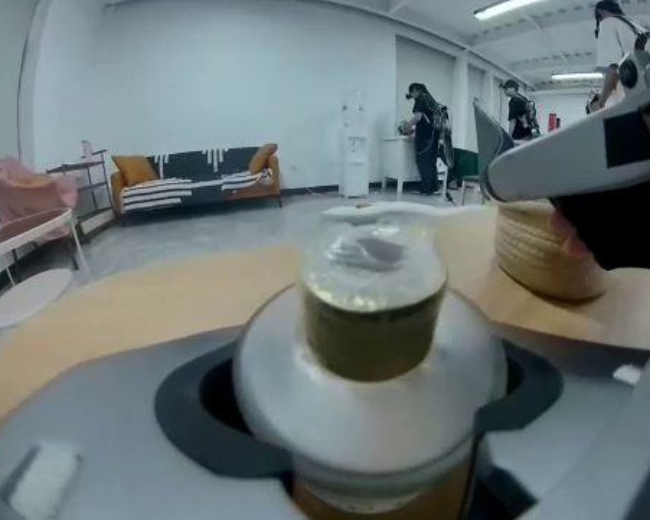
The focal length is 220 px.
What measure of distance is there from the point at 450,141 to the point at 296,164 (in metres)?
2.135

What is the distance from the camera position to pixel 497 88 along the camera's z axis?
3051 millimetres

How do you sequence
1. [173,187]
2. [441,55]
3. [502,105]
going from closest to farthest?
[173,187]
[441,55]
[502,105]

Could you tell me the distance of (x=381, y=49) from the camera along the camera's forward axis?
7.300 ft

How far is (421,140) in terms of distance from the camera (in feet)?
7.785

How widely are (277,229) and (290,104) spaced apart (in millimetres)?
1842

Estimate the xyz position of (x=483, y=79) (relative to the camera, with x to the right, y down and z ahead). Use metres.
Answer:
(3.465, -3.989, 2.972)

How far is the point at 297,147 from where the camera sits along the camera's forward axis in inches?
104.28

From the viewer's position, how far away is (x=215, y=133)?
7.537ft

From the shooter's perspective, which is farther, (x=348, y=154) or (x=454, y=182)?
(x=454, y=182)

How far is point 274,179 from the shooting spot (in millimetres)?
2117

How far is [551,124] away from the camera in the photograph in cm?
81.9

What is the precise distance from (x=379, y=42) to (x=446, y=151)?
2.026 meters

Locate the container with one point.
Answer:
(375,297)

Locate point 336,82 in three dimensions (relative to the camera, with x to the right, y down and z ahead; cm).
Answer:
(6.4, -238.7, 235.5)

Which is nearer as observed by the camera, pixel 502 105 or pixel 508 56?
pixel 508 56

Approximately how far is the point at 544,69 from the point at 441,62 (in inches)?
104.56

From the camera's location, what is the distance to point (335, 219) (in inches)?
29.01
